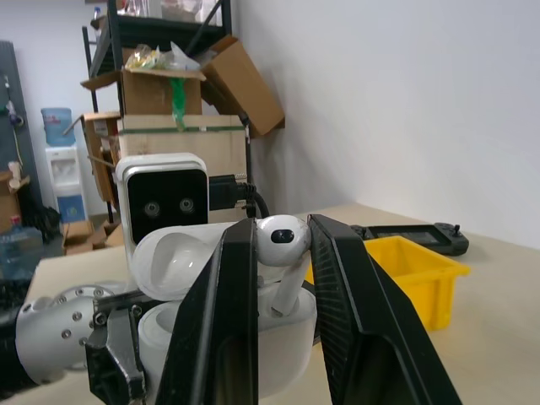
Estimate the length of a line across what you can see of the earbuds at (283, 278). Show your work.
True size ≈ 3.0 cm
Opposite edges: (283, 215), (283, 315)
Apparent size = 315 − 215 = 100 px
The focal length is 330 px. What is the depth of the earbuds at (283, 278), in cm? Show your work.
Depth = focal length × true size ÷ apparent size = 330 × 3.0 ÷ 100 = 9.9 cm
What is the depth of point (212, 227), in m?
0.133
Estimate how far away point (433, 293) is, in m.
0.361
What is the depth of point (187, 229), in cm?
12.6
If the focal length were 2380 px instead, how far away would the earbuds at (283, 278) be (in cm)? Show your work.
Depth = focal length × true size ÷ apparent size = 2380 × 3.0 ÷ 100 = 71.4 cm
